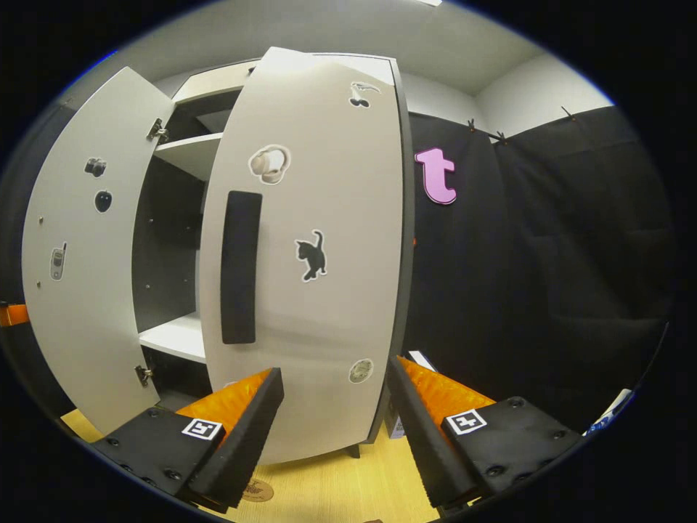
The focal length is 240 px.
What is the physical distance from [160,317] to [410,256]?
0.594m

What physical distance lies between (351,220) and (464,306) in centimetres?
81.3

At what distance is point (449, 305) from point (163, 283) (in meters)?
1.004

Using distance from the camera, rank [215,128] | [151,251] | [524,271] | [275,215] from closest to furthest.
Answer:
[275,215], [151,251], [215,128], [524,271]

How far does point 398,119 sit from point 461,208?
2.229ft

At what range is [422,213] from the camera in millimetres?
880

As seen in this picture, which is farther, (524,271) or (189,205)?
(524,271)

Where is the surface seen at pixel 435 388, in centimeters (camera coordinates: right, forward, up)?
(4.7, 9.7, -7.4)

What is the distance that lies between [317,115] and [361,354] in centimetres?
42.1

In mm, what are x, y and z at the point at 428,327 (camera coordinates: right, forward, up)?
(337, 889, -304)

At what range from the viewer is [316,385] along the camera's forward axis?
0.307 m

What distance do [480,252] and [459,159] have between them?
0.495 metres

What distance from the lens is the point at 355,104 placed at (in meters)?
0.310

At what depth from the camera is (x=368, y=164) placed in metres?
0.322

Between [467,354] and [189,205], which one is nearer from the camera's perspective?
[189,205]

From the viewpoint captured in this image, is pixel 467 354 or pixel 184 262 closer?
pixel 184 262

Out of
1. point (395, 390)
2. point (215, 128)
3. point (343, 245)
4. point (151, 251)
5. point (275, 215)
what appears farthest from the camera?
point (215, 128)

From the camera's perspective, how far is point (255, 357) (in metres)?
0.271

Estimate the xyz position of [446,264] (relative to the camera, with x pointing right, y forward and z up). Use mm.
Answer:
(399, 891, -13)

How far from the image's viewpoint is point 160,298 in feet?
1.411

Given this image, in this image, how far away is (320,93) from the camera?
28.6 cm

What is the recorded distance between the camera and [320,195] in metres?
0.298

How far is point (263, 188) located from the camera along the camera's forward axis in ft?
0.881
